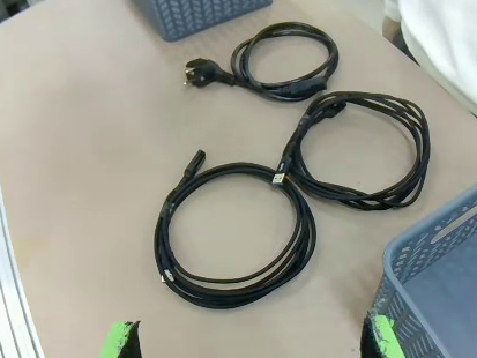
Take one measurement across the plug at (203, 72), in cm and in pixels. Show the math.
Physical size ≈ 5.3 cm
Opposite edges: (185, 73), (224, 71)
Size in pixels = sqrt((224 - 185)^2 + (73 - 71)^2) = 39 px
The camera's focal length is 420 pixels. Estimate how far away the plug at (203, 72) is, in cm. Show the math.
Depth = focal length * physical size / size in pixels = 420 * 5.3 / 39 = 57.1 cm
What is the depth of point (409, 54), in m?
0.60
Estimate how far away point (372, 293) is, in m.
0.40
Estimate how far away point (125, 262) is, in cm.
43.3
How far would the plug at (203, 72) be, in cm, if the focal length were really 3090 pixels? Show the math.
Depth = focal length * physical size / size in pixels = 3090 * 5.3 / 39 = 419.9 cm
